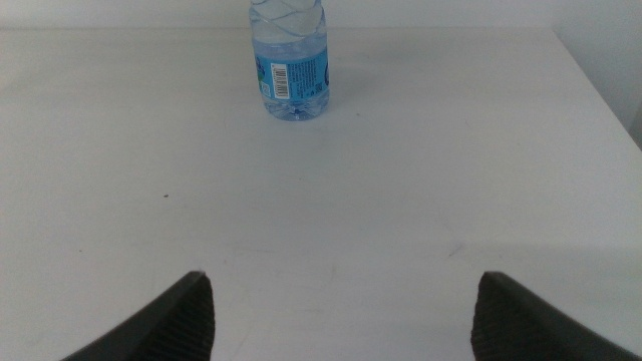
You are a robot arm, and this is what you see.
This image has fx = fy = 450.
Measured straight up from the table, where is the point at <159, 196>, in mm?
0

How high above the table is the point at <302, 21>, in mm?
88

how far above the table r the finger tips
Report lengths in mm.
123

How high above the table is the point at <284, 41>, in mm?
75

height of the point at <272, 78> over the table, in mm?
42

